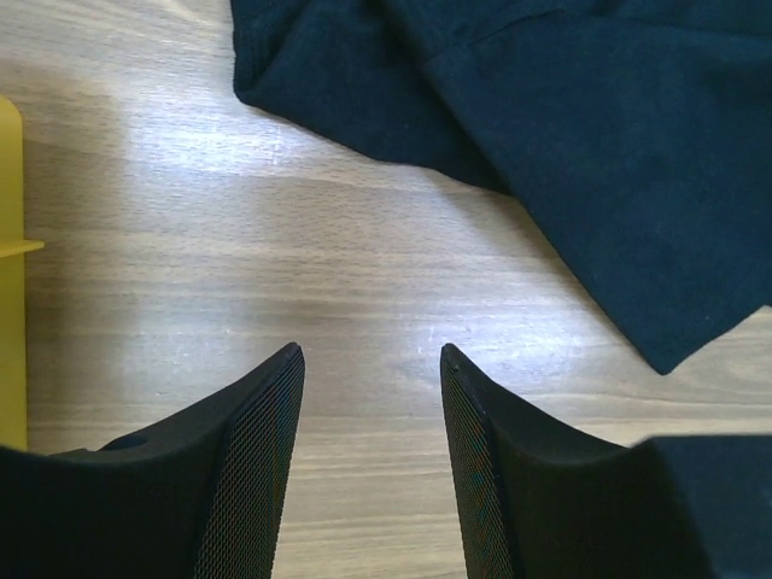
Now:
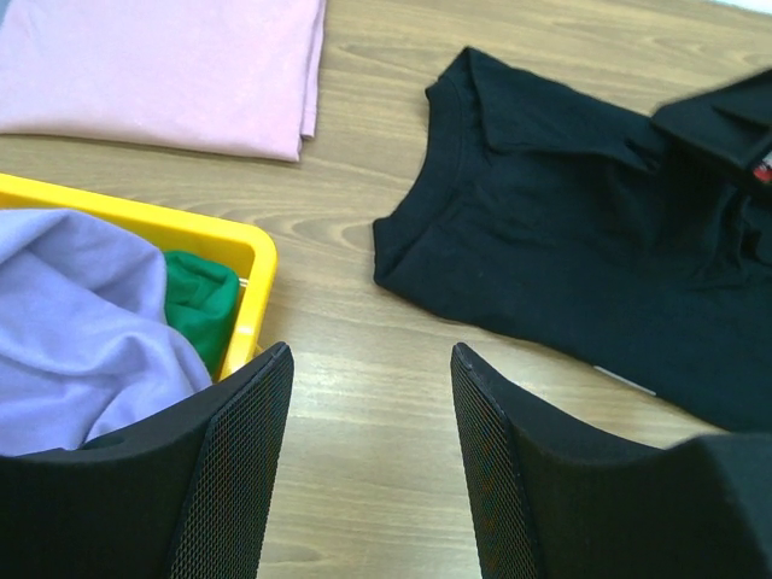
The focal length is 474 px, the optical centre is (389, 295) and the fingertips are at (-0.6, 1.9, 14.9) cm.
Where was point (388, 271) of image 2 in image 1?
[257, 75]
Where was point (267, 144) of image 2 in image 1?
out of view
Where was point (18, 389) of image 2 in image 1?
out of view
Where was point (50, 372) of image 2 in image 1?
out of view
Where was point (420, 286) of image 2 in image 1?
[322, 108]
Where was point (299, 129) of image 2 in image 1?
out of view
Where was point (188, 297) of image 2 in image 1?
out of view
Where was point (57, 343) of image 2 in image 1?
out of view
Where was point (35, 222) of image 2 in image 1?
out of view
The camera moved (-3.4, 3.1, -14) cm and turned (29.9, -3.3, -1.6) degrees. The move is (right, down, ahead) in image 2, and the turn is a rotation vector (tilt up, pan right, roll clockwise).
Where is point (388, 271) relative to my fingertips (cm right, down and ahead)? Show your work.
In image 1: (257, 75)
Lens distortion: small
With the camera's turn undone = (257, 75) rotated by (-29.9, 3.3, 1.6) degrees = (299, 335)
Shift in x = 299 − 388 = -89 px
Pixels from centre = 299 − 389 = -90 px
Depth = (focal length × move right − pixels from centre × move ahead) ÷ shift = (474 × (-3.4) − (-90) × (-14)) ÷ (-89) = (-1611.6 − 1260) ÷ (-89) = -2871.6 ÷ (-89) = 32.3 cm
Right of the camera = (x − centre x) × depth ÷ focal length = (388 − 389) × 32.3 ÷ 474 = -0.1 cm
Down from the camera = (y − centre y) × depth ÷ focal length = (271 − 295) × 32.3 ÷ 474 = -1.6 cm
Offset = (right, down, depth) − fingertips = (-0.1, -1.6, 32.3) − (-0.6, 1.9, 14.9) = (0.5, -3.5, 17.4) cm
Between the fingers? no
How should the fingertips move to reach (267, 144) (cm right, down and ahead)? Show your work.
In image 1: out of view, so can't triangulate
Depth by eye ≈ 34.0 cm
Right of the camera = (x − centre x) × depth ÷ focal length = (267 − 389) × 34.0 ÷ 474 = -8.8 cm
Down from the camera = (y − centre y) × depth ÷ focal length = (144 − 295) × 34.0 ÷ 474 = -10.8 cm
Offset = (right, down, depth) − fingertips = (-8.8, -10.8, 34.0) − (-0.6, 1.9, 14.9) = (-8.2, -12.7, 19.1) cm
Between the fingers? no
